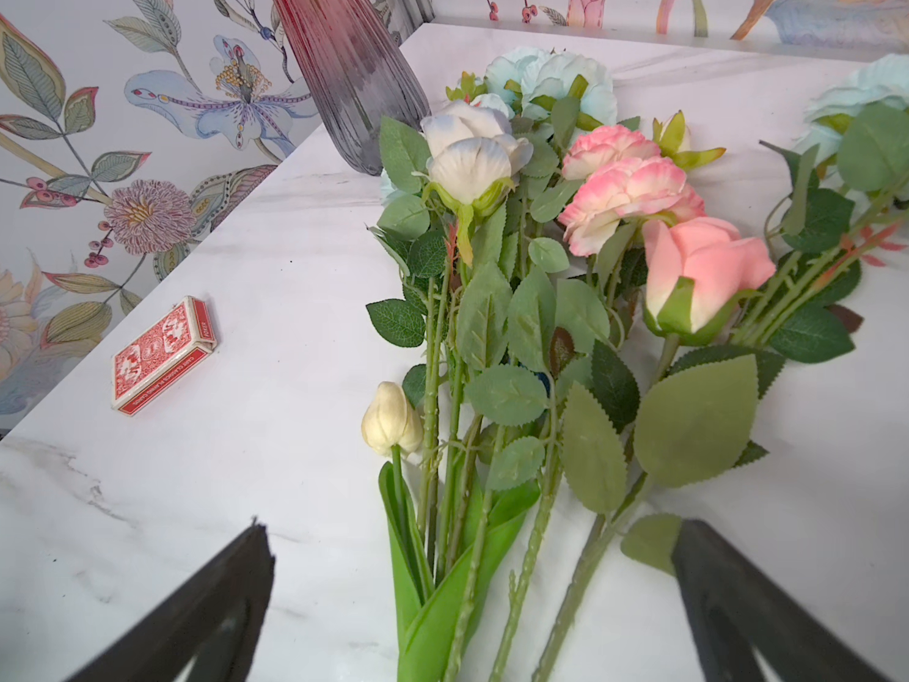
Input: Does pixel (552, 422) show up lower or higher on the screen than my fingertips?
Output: Higher
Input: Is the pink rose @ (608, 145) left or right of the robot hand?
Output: Right
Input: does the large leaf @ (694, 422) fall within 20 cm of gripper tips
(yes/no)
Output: Yes
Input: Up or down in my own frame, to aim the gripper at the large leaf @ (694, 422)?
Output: Down
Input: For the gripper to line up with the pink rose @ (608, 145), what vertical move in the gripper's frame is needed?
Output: 7 cm up
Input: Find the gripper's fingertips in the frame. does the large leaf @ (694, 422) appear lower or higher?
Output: Higher
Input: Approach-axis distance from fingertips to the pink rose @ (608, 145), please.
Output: 21 cm
